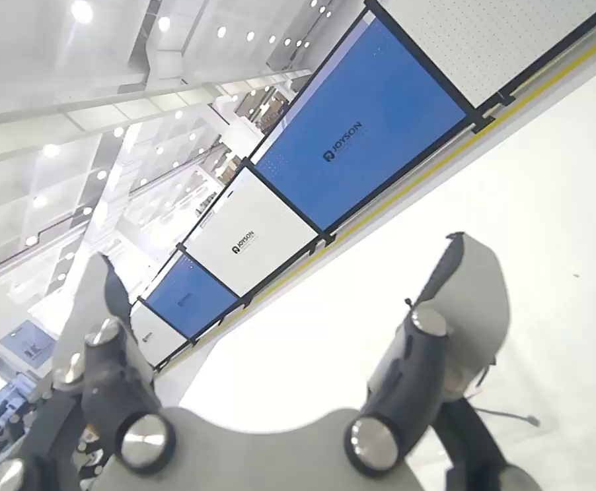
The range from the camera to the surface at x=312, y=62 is 8.89 m.
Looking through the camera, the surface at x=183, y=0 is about 5.59 m away.
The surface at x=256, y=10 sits 7.13 m from the camera.
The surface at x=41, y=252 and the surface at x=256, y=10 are 7.68 m apart.
